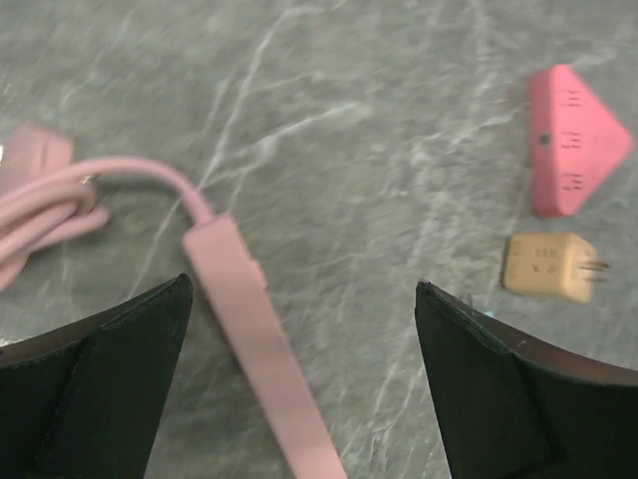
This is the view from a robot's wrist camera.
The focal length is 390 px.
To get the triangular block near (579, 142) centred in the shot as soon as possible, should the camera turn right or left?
right
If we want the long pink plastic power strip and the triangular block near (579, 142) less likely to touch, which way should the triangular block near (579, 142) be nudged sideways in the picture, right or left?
right
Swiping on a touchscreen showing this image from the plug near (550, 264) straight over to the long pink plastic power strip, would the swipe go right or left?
left
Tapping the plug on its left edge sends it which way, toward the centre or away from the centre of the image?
away from the centre
